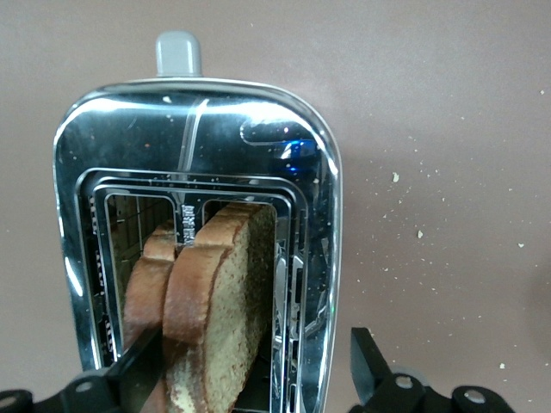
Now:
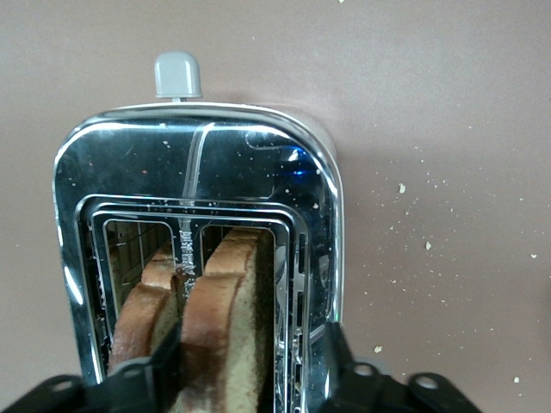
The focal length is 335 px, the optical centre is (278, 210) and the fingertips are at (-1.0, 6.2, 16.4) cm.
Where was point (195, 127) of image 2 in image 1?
[198, 102]
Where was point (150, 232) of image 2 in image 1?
[148, 211]
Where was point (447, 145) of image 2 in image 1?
[440, 135]
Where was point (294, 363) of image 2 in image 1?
[292, 340]
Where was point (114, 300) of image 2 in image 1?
[113, 276]
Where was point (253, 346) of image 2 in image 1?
[241, 321]
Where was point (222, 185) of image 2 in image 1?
[224, 159]
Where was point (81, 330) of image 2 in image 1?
[78, 306]
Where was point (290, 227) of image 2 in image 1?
[291, 202]
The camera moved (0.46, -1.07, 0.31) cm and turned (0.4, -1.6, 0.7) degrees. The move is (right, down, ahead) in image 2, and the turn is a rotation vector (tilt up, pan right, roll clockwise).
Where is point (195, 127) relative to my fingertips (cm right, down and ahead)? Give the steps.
Match in image 1: (198, 102)
Lens distortion: small
With the camera's turn undone = (198, 102) rotated by (-0.4, 1.6, -0.7) degrees = (207, 106)
Shift in y = 106 - 127 = -21 px
Pixels from centre = 106 - 210 = -104 px
Depth = (focal length × move down - pixels from centre × move ahead) / shift = (335 × (-1.07) - (-104) × 0.31) / (-21) = (-358.45 - (-32.24)) / (-21) = -326.21 / (-21) = 15.5 cm
Right of the camera = (x - centre x) × depth / focal length = (195 - 278) × 15.5 / 335 = -3.8 cm
Down from the camera = (y - centre y) × depth / focal length = (127 - 210) × 15.5 / 335 = -3.8 cm
From the fingertips = (right, down, depth) - fingertips = (-3.8, -3.8, 15.5) - (-1.0, 6.2, 16.4) = (-2.8, -10.0, -0.9) cm
Between the fingers? no
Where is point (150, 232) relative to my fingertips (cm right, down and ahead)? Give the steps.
Match in image 1: (148, 211)
Lens distortion: small
With the camera's turn undone = (148, 211) rotated by (-0.4, 1.6, -0.7) degrees = (159, 215)
Shift in y = 215 - 232 = -17 px
Pixels from centre = 215 - 210 = 5 px
Depth = (focal length × move down - pixels from centre × move ahead) / shift = (335 × (-1.07) - 5 × 0.31) / (-17) = (-358.45 - 1.55) / (-17) = -360 / (-17) = 21.2 cm
Right of the camera = (x - centre x) × depth / focal length = (150 - 278) × 21.2 / 335 = -8.1 cm
Down from the camera = (y - centre y) × depth / focal length = (232 - 210) × 21.2 / 335 = 1.4 cm
From the fingertips = (right, down, depth) - fingertips = (-8.1, 1.4, 21.2) - (-1.0, 6.2, 16.4) = (-7.1, -4.8, 4.8) cm
Between the fingers? no
